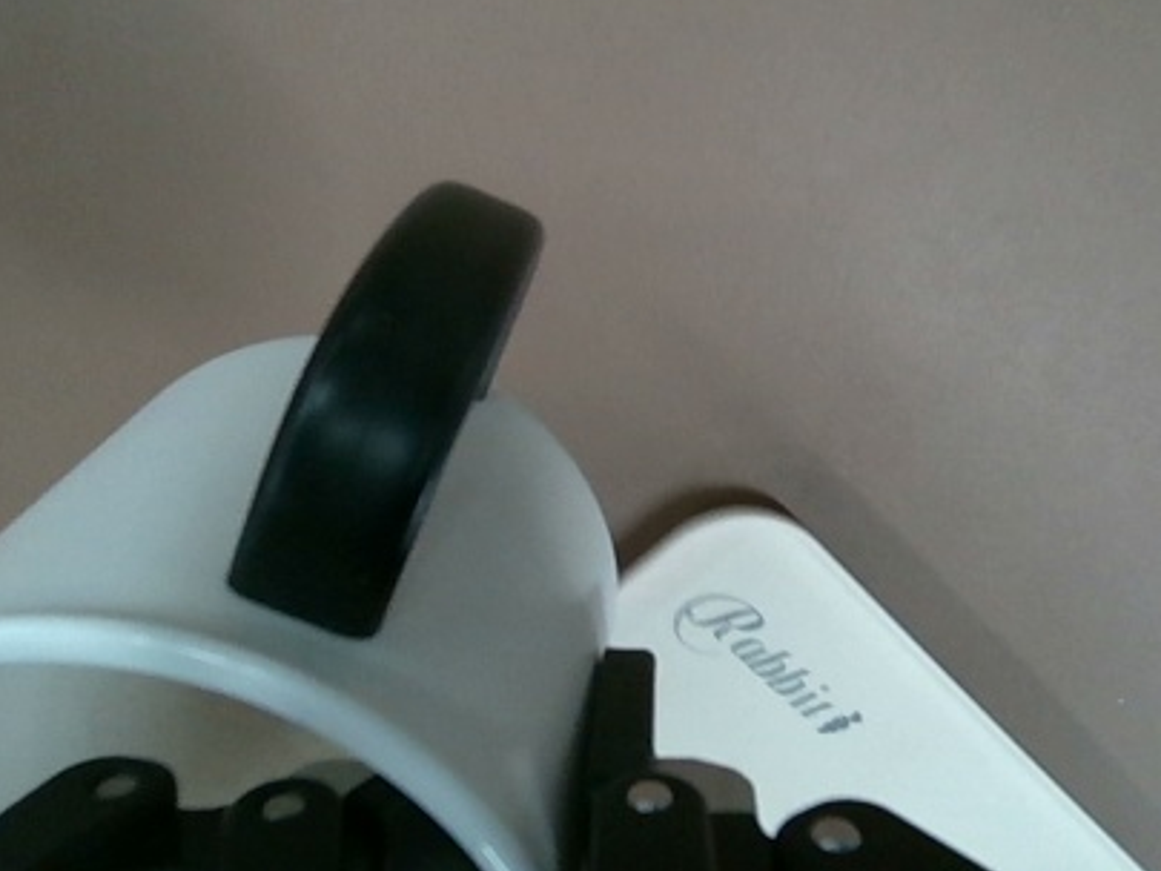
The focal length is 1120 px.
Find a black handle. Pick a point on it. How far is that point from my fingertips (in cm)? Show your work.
Where the fingertips would meet: at (575, 753), depth ≈ 16.4 cm
Black handle: at (385, 408), depth ≈ 10.5 cm
Forward = object depth - fingertip depth = 10.5 - 16.4 = -5.9 cm
Right of the fingertips ≈ -1.4 cm
Down from the fingertips ≈ -5.5 cm
Distance = √(forward² + right² + down²) = √((-5.9)² + (-1.4)² + (-5.5)²) = 8.2 cm
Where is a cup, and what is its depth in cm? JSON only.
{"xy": [207, 605], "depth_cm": 10.4}
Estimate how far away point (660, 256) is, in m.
0.351
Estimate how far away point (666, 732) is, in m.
0.411
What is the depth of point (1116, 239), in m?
0.368
